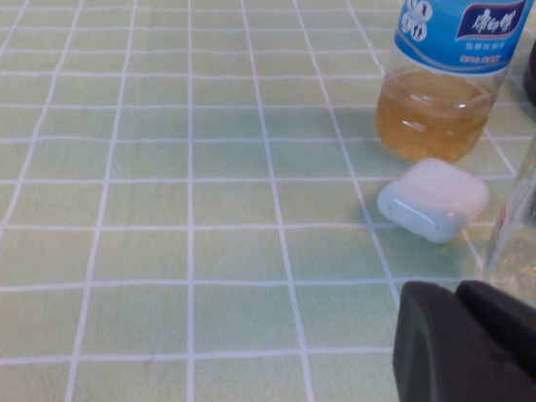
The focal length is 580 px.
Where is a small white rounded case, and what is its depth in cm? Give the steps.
Location: (434, 199)
Edge pixels: (398, 178), (470, 220)
Span in the image = sqrt((470 - 398)^2 + (220 - 178)^2) = 83 px
True span: about 4.2 cm
Depth = focal length * true span / span in the image = 580 * 4.2 / 83 = 29.3 cm
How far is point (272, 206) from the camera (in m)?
0.323
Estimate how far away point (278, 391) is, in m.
0.237
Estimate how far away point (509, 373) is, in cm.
7.7
